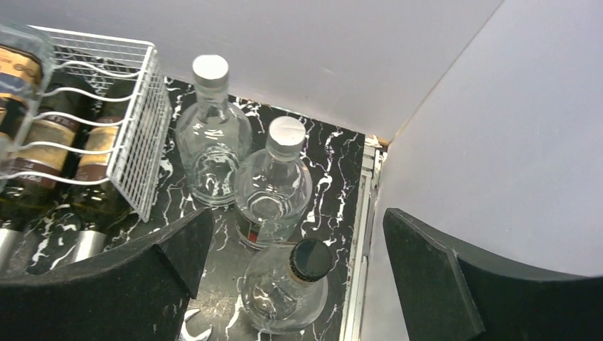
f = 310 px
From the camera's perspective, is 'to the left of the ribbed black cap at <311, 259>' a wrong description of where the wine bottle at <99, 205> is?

no

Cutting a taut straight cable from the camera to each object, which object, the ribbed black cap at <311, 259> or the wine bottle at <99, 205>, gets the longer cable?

the wine bottle

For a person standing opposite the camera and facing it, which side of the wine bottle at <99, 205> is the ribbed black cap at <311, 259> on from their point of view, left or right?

left

